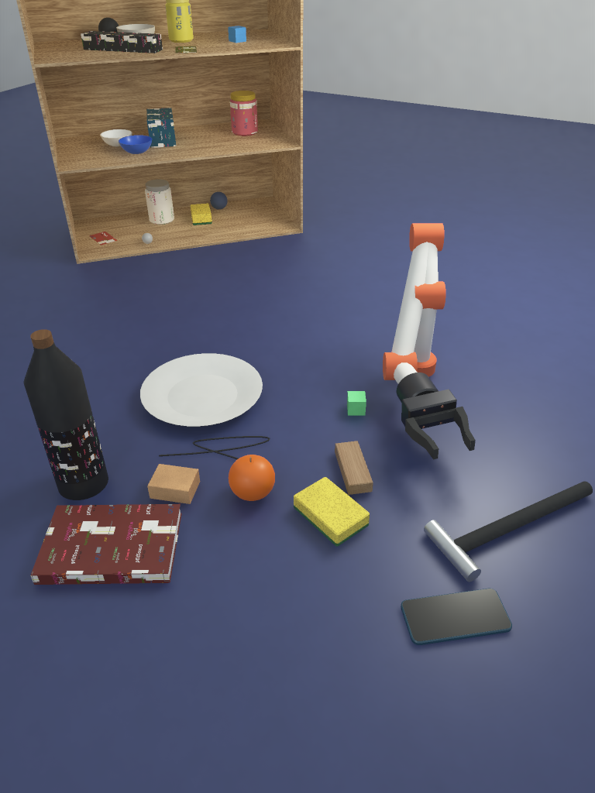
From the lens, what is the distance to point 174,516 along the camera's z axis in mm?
1075

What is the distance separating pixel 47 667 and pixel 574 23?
10.273 ft

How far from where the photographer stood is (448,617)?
0.94m

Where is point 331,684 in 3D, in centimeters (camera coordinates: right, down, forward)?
(4.5, 38.3, 86.8)

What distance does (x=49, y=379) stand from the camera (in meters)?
0.99

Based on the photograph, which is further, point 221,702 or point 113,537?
point 113,537

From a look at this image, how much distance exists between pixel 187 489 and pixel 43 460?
1.009 feet

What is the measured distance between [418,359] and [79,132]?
1.28 meters

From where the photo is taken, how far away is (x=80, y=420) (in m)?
1.05

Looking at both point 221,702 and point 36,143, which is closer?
point 221,702

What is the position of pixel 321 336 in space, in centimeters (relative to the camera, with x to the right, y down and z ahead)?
(5.8, -14.3, 155.2)

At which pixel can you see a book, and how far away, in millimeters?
(108, 544), 1028 millimeters

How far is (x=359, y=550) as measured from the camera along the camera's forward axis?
1046mm

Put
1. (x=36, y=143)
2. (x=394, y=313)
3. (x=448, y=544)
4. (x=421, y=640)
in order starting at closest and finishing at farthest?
(x=421, y=640), (x=448, y=544), (x=394, y=313), (x=36, y=143)

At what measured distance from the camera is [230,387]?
1.39 m

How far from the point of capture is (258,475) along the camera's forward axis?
1.09 metres

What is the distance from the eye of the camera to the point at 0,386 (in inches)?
55.15

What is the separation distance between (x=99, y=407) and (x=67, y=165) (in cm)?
78.8
